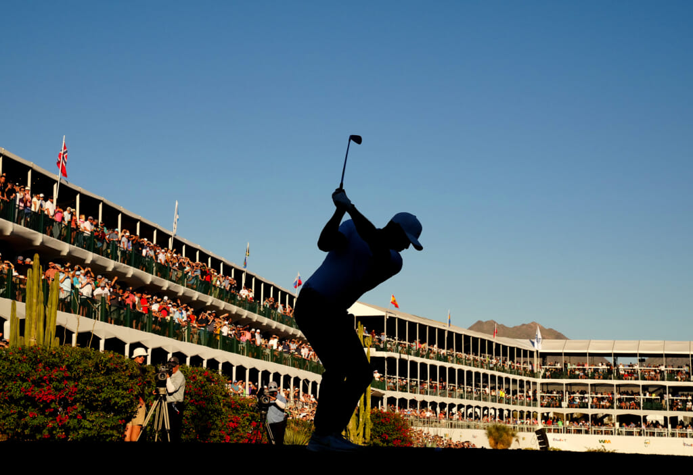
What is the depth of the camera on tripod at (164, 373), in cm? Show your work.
Endpoints: (163, 364), (163, 387)
Physical size ≈ 34.8 cm
Size in pixels = 387 − 364 = 23 px
Focal length ≈ 820 px
Depth = focal length × physical size / size in pixels = 820 × 34.8 / 23 = 1240.7 cm
